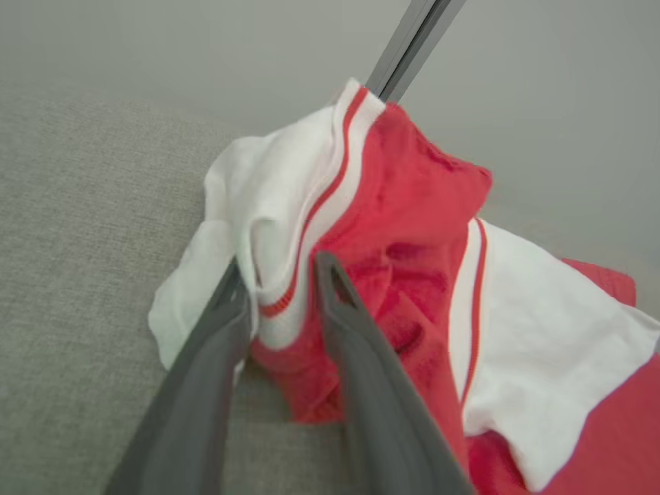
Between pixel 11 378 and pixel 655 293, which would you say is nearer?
pixel 11 378

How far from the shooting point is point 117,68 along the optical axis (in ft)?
1.441

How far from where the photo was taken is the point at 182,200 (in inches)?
6.69

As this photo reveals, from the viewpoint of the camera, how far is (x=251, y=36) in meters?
0.429

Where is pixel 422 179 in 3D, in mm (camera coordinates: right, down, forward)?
(33, -24, 123)

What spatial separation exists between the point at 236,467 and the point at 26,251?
11.3cm

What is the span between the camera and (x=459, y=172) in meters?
0.132

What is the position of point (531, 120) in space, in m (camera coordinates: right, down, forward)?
(0.330, -0.208, 0.571)

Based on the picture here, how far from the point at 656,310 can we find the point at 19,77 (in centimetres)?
56.6

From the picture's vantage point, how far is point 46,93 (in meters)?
0.185

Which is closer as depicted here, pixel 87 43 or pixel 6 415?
pixel 6 415

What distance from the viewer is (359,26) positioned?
435 mm

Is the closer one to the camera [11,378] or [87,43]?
[11,378]

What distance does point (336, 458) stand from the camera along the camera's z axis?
0.401 ft

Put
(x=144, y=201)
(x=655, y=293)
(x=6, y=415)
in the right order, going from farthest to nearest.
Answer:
(x=655, y=293) > (x=144, y=201) > (x=6, y=415)

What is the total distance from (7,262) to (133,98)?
0.153m

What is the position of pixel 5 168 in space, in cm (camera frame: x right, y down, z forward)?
(-15.0, -3.7, 13.7)

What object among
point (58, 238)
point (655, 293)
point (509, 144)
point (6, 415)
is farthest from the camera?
point (509, 144)

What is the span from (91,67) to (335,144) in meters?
0.522

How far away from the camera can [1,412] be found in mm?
88

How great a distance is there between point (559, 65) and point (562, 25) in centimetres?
6.0

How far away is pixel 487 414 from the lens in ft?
0.453

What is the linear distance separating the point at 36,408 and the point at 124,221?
0.269ft
